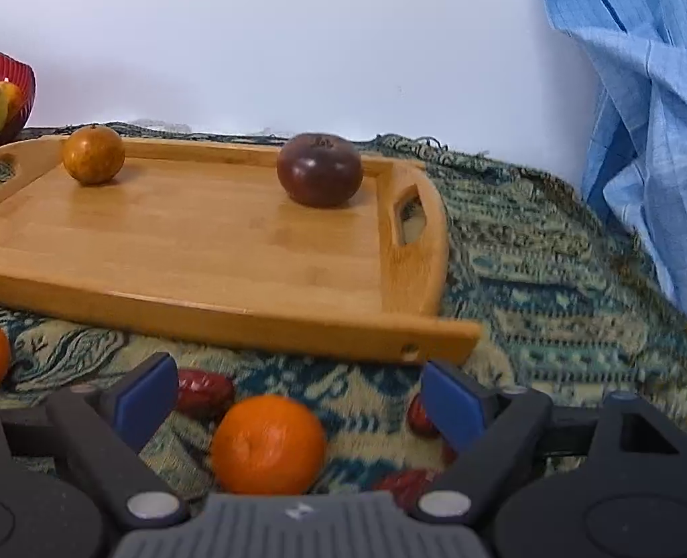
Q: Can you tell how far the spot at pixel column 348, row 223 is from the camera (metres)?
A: ~0.346 m
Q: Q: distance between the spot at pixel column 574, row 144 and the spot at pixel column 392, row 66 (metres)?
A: ~0.298 m
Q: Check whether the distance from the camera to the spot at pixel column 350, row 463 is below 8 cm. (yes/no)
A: No
